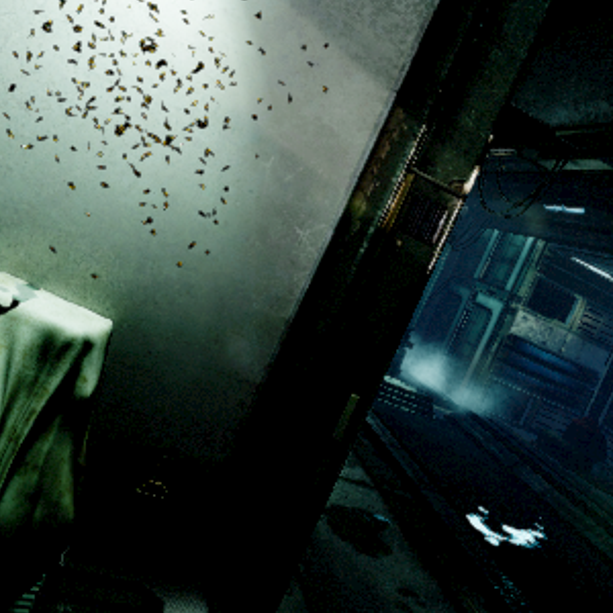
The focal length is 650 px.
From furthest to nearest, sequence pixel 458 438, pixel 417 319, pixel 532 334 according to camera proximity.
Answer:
pixel 417 319 > pixel 532 334 > pixel 458 438

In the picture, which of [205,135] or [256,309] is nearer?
[205,135]

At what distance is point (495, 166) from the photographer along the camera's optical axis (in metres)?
9.74

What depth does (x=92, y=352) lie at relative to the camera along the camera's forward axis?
2022mm

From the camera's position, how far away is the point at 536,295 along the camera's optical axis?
49.5 ft

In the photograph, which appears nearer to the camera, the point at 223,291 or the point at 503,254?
the point at 223,291

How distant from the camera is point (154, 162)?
2557 millimetres

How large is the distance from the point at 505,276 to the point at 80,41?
14.4 meters

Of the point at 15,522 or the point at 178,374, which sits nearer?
the point at 15,522

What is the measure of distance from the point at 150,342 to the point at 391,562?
149 inches

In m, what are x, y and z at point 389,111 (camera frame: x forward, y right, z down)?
(2.67, 0.35, -0.82)

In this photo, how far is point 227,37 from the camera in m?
2.51

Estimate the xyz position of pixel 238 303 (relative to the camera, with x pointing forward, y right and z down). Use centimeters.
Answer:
(272, -26, -2)

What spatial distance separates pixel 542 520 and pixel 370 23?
9975 mm

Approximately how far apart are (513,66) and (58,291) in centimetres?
207

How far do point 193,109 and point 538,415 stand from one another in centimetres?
1485

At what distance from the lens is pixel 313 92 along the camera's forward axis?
8.54ft

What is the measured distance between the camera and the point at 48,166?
2.50 metres

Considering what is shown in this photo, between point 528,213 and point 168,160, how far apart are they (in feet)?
44.2

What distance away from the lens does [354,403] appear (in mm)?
2904

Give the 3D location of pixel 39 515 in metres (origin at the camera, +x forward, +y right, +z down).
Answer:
(2.02, -0.73, 0.58)

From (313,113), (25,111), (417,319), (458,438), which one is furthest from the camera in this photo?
(417,319)

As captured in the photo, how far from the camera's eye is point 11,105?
2.44 m
